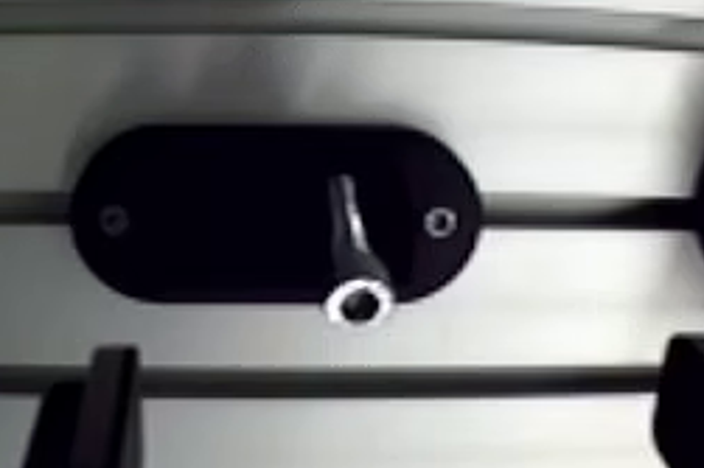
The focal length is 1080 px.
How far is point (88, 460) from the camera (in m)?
0.13
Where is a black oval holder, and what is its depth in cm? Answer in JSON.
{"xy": [183, 217], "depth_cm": 26.1}
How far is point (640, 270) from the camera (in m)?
0.28
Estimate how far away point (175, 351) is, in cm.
29.2
